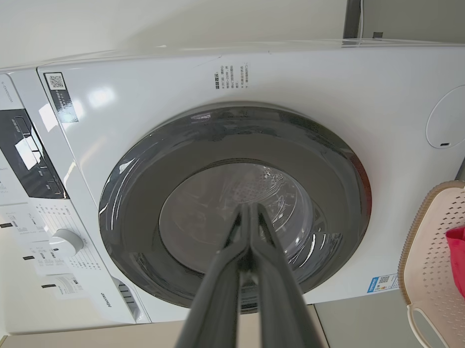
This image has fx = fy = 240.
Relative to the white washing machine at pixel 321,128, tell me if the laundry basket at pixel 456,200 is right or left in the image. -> right
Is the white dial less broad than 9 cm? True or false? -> True
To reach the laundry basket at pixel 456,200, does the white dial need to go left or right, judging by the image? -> right
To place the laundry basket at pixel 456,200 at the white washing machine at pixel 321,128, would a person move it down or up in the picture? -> up
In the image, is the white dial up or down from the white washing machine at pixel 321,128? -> down
